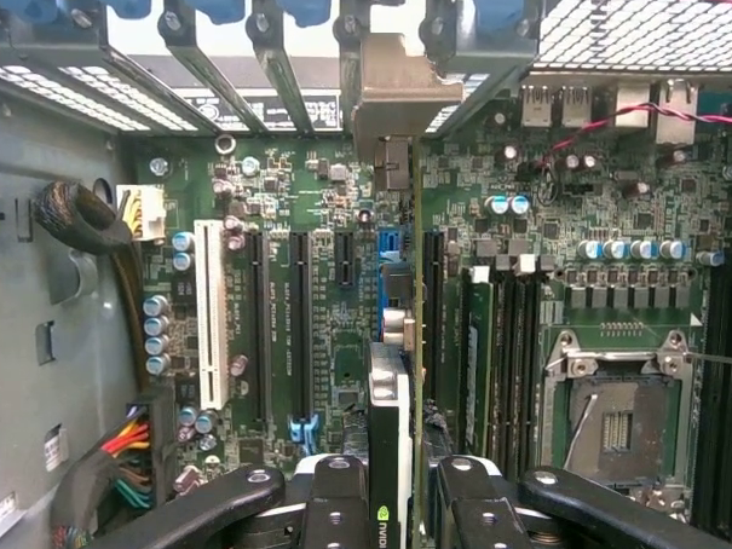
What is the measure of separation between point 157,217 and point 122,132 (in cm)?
3.9

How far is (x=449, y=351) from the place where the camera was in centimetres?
23.0

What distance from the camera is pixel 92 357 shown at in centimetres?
19.4

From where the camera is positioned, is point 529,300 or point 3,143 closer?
point 3,143

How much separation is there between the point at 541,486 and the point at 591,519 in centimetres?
1.1

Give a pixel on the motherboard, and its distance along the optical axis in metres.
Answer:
(286,179), 0.221 metres

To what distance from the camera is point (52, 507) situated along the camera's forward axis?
16.4cm

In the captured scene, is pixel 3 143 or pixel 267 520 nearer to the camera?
pixel 267 520

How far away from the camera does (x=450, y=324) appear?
22.9cm

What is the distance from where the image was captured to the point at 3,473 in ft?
0.474

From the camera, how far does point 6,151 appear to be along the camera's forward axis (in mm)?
147

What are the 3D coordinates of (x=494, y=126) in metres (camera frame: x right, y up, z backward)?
(0.059, 0.068, -0.218)

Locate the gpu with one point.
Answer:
(393, 385)

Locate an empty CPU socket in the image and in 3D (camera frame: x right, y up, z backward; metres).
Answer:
(617, 426), at (0.127, -0.077, -0.237)

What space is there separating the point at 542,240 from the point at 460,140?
6.1 centimetres

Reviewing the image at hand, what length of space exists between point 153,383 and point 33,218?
0.320ft

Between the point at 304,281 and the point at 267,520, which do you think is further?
the point at 304,281

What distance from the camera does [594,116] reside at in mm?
210

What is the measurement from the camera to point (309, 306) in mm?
223

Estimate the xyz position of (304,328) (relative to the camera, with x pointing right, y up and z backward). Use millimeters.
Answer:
(-29, -25, -225)
